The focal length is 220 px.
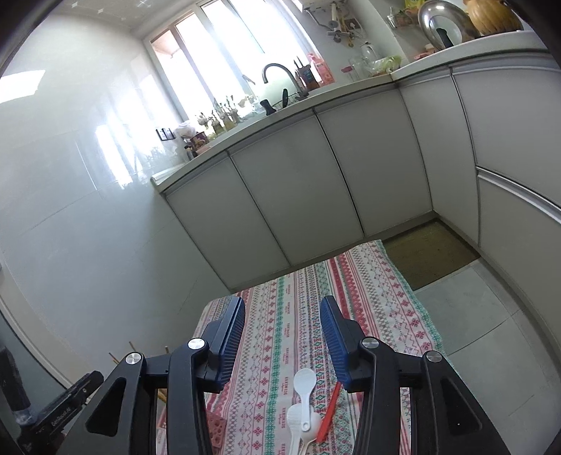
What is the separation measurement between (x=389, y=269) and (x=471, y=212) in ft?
1.667

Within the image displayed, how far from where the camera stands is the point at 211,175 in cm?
95.5

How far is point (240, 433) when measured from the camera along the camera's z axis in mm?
264

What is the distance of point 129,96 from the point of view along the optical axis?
0.912 meters

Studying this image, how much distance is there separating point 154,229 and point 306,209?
695 mm

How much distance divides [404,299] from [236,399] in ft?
1.335

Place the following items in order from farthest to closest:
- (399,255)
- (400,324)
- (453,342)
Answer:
1. (399,255)
2. (453,342)
3. (400,324)

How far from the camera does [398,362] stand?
59 mm

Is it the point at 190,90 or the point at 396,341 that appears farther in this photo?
the point at 190,90

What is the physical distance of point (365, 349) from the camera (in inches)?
2.65

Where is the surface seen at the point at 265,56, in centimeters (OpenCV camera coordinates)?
(-11.2, -125.6, 124.9)

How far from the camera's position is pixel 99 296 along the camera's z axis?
1.628 ft

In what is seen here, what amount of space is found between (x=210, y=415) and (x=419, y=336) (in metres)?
0.401

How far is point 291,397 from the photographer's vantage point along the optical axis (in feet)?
1.010

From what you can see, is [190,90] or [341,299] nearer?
[341,299]

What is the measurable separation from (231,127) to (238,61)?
0.563 m

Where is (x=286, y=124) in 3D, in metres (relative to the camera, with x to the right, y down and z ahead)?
(0.023, -0.433, 0.849)

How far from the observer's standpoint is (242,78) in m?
1.328

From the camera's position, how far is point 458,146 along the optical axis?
1.750 feet

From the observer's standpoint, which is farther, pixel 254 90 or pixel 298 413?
pixel 254 90

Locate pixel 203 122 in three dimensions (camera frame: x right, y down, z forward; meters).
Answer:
(-0.546, -0.763, 1.385)

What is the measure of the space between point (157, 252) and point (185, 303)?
256 mm

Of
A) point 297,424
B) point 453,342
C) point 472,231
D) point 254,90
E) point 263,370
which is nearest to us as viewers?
point 297,424
